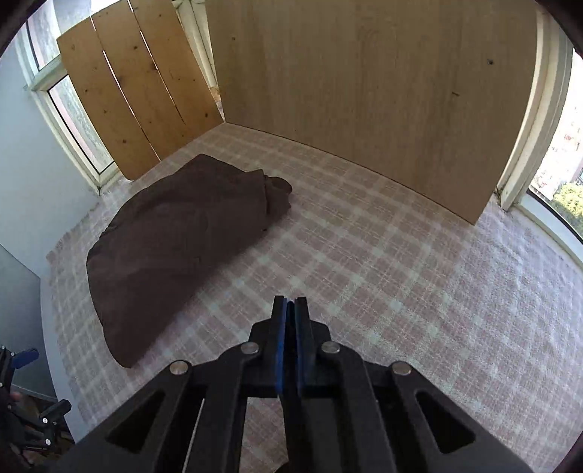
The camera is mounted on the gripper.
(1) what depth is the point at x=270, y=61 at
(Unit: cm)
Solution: 31.0cm
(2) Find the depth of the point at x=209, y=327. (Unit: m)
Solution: 0.239m
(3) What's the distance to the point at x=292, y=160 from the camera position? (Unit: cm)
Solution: 38.9cm
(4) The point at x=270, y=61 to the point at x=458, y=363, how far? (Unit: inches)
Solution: 19.6in
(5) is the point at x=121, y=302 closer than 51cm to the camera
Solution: Yes
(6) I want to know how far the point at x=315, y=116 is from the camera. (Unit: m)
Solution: 0.337m
